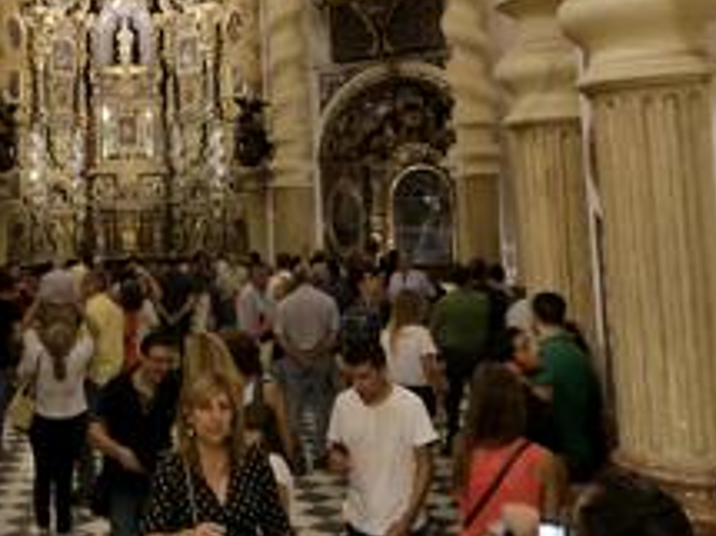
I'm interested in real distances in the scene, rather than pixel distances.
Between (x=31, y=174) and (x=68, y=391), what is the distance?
40.7 ft

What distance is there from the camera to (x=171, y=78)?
58.1ft

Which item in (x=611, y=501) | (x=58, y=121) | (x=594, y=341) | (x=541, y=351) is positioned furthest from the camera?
(x=58, y=121)

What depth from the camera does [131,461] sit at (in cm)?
377

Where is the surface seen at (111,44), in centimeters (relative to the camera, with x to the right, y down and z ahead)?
(-480, -436, 1763)

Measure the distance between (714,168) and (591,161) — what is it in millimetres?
793

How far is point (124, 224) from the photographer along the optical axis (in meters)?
17.2

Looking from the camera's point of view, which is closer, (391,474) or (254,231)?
(391,474)

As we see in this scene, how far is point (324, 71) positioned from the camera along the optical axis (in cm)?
1527

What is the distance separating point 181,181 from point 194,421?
49.7 feet

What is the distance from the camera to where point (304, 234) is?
1509cm

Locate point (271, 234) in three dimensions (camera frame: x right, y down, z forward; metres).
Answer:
(-1.46, -0.55, 15.30)

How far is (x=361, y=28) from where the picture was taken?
1475 cm

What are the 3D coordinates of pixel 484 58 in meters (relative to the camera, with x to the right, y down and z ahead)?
(1.22, -2.19, 10.18)

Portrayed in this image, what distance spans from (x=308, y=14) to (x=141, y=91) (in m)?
4.12

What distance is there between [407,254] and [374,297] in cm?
606

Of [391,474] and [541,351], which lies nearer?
[391,474]

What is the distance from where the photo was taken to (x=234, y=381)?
273cm

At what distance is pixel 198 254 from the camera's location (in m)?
16.1

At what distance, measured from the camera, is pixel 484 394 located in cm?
303

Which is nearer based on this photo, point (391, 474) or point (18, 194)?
point (391, 474)

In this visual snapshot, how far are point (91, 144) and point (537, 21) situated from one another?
12.9 meters

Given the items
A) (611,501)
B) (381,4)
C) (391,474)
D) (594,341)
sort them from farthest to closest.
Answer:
1. (381,4)
2. (594,341)
3. (391,474)
4. (611,501)
